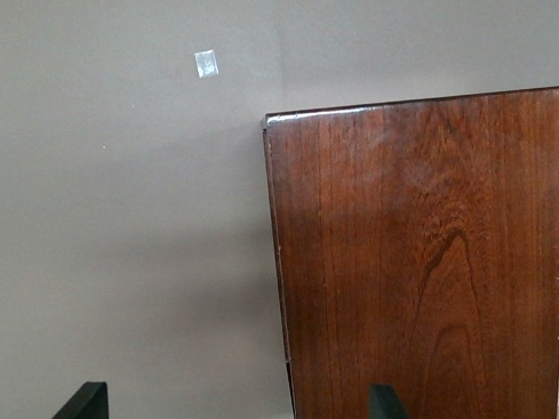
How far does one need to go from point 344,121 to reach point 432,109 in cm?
7.4

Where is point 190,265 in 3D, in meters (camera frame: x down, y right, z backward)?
(0.076, -0.121, -0.593)

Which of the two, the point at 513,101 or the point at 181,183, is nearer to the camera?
the point at 513,101

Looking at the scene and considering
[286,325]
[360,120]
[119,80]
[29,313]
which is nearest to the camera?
[360,120]

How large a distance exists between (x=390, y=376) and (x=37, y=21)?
1.851 ft

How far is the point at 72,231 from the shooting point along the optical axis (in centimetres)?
57.5

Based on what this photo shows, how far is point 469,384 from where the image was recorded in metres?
0.417

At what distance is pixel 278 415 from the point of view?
638 millimetres

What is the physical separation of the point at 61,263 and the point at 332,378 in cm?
39.3

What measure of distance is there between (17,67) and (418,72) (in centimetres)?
49.9

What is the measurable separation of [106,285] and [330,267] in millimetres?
349

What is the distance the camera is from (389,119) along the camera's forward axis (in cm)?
36.9

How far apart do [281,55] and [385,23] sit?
0.443 feet

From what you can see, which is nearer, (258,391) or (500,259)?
(500,259)

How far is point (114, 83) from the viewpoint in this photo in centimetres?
55.0

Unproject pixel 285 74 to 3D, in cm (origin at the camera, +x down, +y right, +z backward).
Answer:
(-16.8, 0.7, -56.2)

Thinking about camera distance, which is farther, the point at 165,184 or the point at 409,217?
the point at 165,184

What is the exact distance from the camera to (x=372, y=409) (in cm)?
14.3

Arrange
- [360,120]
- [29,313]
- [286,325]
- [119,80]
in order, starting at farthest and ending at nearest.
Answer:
[29,313], [119,80], [286,325], [360,120]

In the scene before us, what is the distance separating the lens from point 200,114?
0.563 m

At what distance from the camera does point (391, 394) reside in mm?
135

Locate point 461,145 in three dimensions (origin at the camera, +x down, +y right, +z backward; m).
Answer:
(-0.053, 0.152, -0.377)

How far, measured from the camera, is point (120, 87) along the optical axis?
55.0 centimetres
